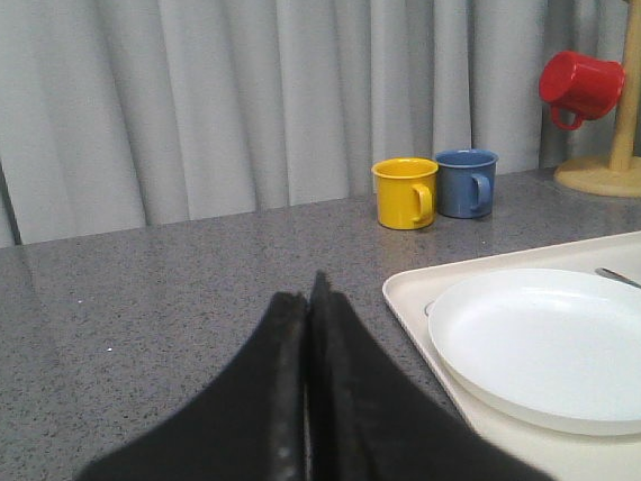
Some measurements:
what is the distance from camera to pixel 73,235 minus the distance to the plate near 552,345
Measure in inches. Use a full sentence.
The offset in depth of pixel 73,235 relative to the plate near 552,345 is 11.2 inches.
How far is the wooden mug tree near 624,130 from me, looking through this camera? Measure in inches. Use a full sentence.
From where the picture was taken, the wooden mug tree near 624,130 is about 28.4 inches away.
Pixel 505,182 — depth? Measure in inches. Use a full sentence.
Measured from the camera, pixel 505,182 is 31.1 inches away.
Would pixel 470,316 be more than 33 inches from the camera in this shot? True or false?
False
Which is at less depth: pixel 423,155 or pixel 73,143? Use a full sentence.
Measured from the camera, the closer of pixel 423,155 and pixel 73,143 is pixel 73,143.
